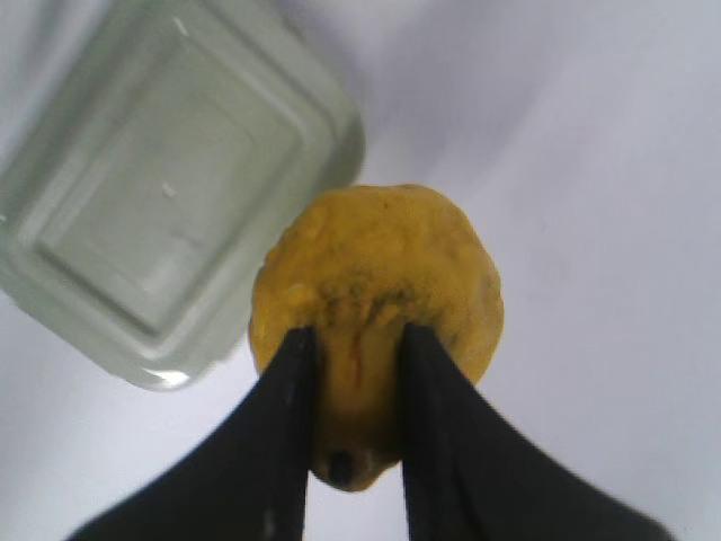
At which pixel can you see the sage-green lunch box lid, and how far away, in centimetres? Answer: (170, 182), 25 cm
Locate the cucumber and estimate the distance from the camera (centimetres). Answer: No cucumber in view, so I can't say.
